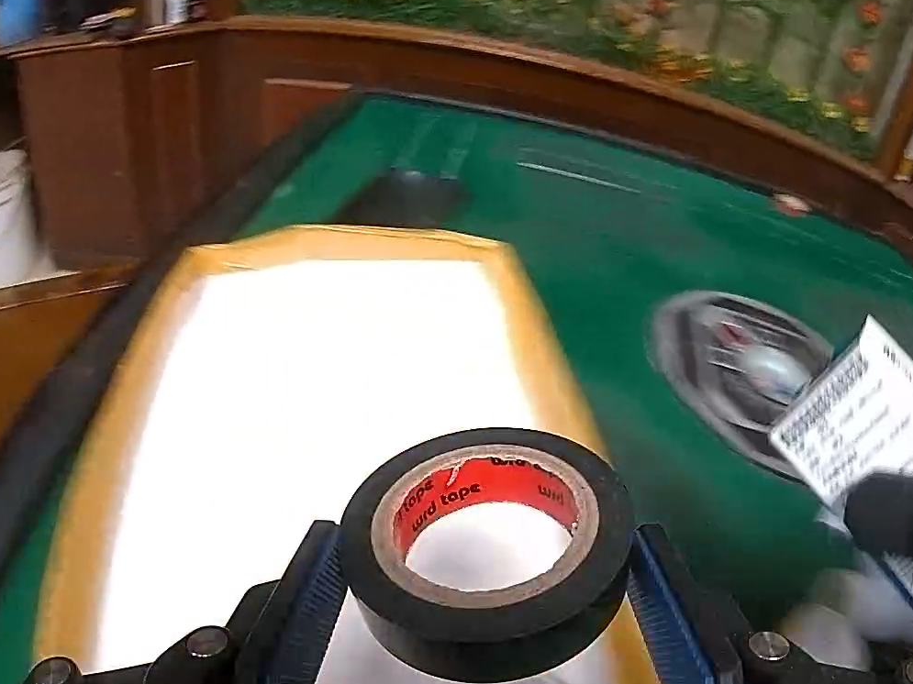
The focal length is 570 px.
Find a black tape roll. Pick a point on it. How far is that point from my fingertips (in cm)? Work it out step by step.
Where the fingertips would meet: at (484, 530), depth ≈ 13.1 cm
Black tape roll: at (495, 634), depth ≈ 9.0 cm
Ahead = object depth - fingertip depth = 9.0 - 13.1 = -4.1 cm
Right of the fingertips ≈ 0.2 cm
Down from the fingertips ≈ 0.8 cm
Total distance = √(ahead² + right² + down²) = √((-4.1)² + 0.2² + 0.8²) = 4.2 cm
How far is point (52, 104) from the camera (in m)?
1.012
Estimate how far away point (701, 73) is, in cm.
115.7
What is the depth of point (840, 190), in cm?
123.3
